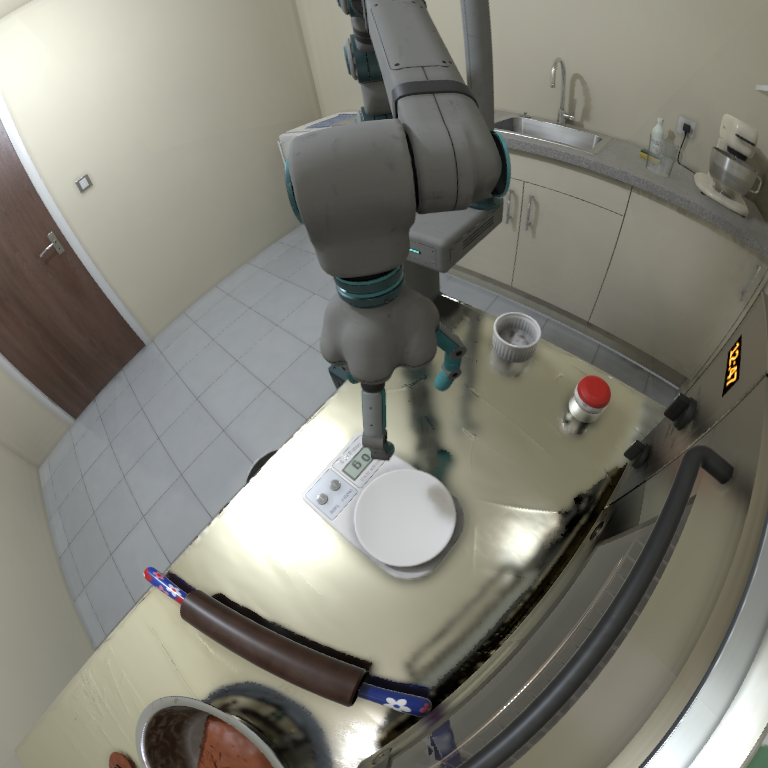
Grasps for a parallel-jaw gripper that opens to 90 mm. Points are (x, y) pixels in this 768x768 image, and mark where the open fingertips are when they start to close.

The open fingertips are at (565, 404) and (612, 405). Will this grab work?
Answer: Yes

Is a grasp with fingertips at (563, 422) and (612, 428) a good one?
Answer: No

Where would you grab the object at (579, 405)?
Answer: [[570, 386], [608, 413]]

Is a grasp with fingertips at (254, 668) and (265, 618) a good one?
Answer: Yes

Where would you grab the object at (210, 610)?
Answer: [[258, 669], [275, 624]]

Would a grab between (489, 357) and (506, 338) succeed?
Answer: Yes

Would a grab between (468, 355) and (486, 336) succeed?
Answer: No

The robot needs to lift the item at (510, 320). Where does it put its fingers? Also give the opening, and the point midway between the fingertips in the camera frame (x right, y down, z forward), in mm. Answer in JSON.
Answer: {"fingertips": [[488, 346], [536, 358]], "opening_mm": 90, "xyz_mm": [233, -57, 588]}

